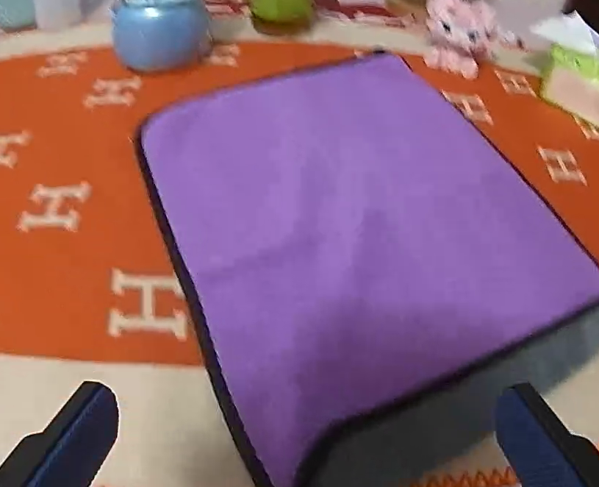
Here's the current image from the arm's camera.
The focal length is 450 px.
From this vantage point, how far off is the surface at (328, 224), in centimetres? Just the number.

29.9

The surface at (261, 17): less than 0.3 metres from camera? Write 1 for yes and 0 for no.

0

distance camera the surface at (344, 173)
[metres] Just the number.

0.331

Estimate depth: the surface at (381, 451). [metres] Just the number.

0.191

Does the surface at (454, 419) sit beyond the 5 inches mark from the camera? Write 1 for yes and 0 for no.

1

